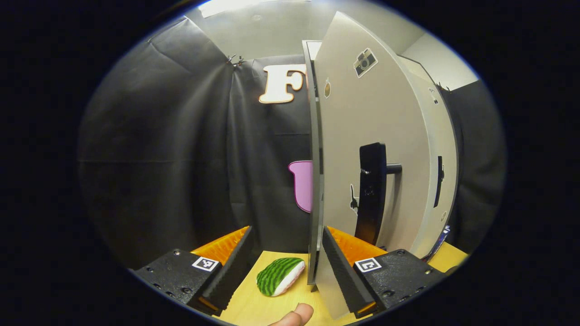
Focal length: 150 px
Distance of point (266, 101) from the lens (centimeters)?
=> 65.7 cm
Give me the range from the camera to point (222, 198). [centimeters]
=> 56.2 cm
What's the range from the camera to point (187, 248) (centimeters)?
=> 28.9 cm
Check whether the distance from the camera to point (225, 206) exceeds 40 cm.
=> yes
